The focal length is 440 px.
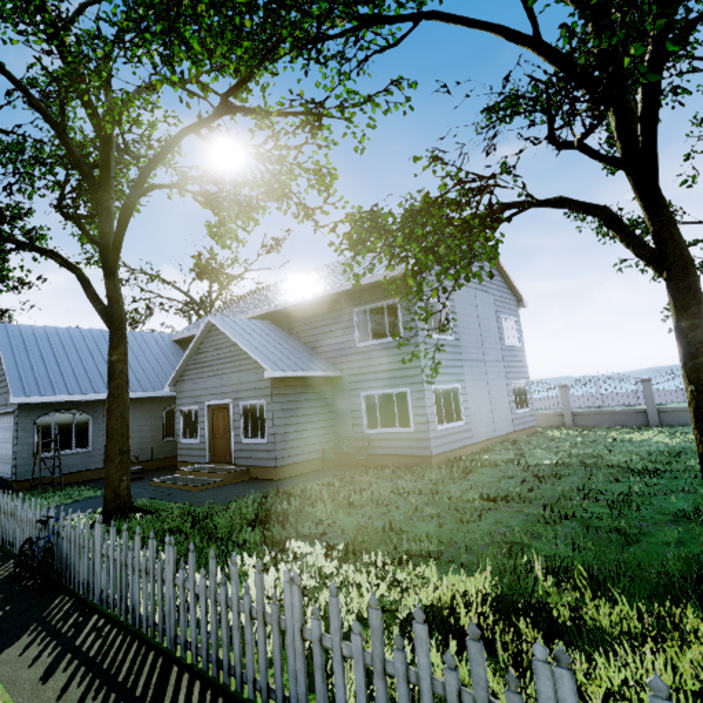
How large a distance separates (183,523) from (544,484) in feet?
26.8

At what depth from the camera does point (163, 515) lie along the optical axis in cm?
970

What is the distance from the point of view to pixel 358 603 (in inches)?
216

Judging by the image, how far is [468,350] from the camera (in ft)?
56.1

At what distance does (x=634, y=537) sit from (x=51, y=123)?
1476cm

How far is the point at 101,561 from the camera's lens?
6.10m

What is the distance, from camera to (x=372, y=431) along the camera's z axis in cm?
1537

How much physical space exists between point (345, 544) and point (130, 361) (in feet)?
52.8

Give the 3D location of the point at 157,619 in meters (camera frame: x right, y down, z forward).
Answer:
(-2.28, 3.13, 5.23)

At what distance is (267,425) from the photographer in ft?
46.8

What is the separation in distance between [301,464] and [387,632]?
10.6m

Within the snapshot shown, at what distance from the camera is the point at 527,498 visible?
369 inches

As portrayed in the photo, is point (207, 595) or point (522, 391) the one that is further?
point (522, 391)

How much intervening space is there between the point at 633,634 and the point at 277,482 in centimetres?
1089

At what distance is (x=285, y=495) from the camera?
36.0 feet

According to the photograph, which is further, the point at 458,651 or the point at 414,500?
the point at 414,500

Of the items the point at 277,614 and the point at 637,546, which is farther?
the point at 637,546

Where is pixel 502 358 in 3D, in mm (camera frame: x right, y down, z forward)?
(6522, 251, 19685)

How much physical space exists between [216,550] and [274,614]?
13.2 ft

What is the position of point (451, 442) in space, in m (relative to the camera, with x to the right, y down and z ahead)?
(3.28, 2.97, 15.07)

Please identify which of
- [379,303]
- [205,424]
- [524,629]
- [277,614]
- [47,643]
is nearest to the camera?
[277,614]

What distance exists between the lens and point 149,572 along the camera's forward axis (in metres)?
5.22

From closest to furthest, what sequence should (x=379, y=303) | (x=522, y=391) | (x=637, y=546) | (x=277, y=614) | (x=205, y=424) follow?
(x=277, y=614) < (x=637, y=546) < (x=379, y=303) < (x=205, y=424) < (x=522, y=391)
